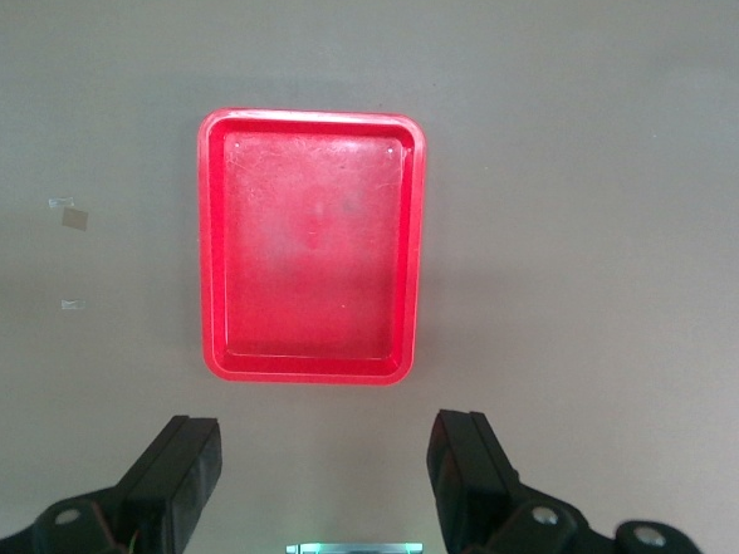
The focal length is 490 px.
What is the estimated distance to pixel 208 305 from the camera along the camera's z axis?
1.953ft

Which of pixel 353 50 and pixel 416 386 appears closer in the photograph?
pixel 353 50

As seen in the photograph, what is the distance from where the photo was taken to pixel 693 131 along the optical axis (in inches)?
23.54

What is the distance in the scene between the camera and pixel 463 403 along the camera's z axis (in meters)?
0.664

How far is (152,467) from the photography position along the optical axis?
0.192 m

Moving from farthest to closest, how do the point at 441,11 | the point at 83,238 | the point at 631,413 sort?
the point at 631,413
the point at 83,238
the point at 441,11

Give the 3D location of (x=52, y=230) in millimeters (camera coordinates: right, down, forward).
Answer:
(-399, -59, 598)

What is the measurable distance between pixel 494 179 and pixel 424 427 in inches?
13.54

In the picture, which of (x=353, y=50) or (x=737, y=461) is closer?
(x=353, y=50)

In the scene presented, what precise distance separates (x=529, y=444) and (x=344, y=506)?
0.274 m

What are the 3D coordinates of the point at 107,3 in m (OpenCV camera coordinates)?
(-0.303, -0.317, 0.546)

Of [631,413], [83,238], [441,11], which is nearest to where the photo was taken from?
[441,11]

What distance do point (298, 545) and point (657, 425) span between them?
1.758ft

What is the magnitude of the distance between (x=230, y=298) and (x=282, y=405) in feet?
0.530

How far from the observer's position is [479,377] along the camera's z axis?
2.156 feet

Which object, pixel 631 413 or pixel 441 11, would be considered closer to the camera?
pixel 441 11

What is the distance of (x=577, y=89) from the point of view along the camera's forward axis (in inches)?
22.96

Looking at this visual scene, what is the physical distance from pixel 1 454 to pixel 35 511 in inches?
3.81

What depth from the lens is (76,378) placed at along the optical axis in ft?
2.098

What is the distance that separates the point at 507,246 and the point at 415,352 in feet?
0.594

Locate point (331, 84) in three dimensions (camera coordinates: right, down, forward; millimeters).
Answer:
(-46, -229, 573)

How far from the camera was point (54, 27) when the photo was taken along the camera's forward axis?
1.803 feet

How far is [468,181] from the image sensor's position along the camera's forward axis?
60.2cm
